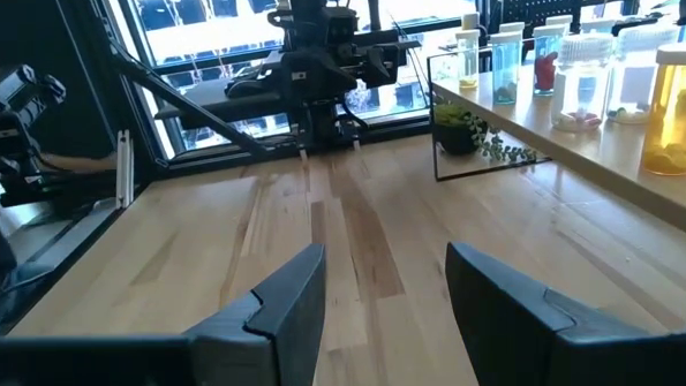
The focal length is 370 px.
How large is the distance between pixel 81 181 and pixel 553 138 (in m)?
0.824

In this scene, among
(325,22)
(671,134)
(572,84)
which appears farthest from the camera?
(325,22)

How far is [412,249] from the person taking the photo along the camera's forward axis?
0.412 m

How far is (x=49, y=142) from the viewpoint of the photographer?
824 millimetres

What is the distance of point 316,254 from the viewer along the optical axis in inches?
3.76

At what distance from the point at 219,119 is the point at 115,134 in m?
0.191

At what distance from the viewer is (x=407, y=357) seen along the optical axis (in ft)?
0.932

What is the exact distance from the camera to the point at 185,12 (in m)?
1.266

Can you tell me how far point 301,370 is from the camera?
0.075m

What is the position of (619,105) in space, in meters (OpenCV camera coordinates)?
(0.197, -0.062, 0.256)

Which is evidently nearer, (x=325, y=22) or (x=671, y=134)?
(x=671, y=134)

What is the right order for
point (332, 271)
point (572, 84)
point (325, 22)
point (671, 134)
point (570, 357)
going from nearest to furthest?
1. point (570, 357)
2. point (671, 134)
3. point (572, 84)
4. point (332, 271)
5. point (325, 22)

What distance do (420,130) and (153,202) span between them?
0.514 m

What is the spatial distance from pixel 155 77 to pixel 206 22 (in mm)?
712

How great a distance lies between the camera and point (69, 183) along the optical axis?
74.7 cm

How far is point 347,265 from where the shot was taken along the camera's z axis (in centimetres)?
40.2

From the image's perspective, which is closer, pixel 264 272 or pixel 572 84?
pixel 572 84

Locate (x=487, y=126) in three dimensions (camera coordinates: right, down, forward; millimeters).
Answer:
(240, -111, 610)

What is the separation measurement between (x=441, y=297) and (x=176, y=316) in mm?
255

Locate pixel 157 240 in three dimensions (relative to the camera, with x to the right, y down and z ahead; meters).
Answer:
(-0.254, 0.065, 0.520)

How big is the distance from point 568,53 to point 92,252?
0.586m

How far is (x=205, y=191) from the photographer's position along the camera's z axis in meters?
0.655
